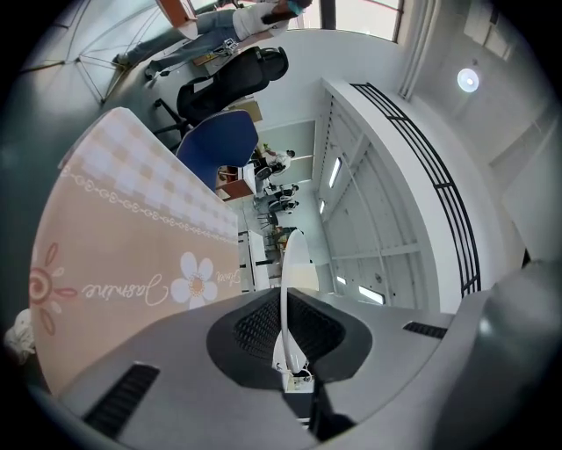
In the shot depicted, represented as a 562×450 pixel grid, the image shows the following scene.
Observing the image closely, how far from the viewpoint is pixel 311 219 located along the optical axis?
475.1cm

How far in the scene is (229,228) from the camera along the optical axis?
0.57 meters

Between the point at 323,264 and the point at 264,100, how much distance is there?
5.08m

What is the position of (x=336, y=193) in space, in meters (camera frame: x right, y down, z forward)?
(1.633, -0.875, 3.728)

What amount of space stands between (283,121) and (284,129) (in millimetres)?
283

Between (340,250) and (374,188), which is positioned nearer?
(374,188)

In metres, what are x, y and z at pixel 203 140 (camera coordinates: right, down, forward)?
(-0.506, -0.535, 0.698)

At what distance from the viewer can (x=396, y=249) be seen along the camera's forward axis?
1580 mm

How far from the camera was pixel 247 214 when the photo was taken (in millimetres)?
3230

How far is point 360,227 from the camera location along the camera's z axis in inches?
117.66

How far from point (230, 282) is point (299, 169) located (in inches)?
192.44

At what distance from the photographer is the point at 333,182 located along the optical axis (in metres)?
3.39

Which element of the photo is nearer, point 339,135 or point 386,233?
point 386,233

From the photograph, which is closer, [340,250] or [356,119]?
[356,119]

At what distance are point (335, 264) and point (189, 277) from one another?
4.77 metres

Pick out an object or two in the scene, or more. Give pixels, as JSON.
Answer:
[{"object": "plate", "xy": [285, 285]}, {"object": "flowered cloth", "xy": [115, 256]}]

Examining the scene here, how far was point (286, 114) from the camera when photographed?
9.635 feet

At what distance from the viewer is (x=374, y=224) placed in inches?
92.68
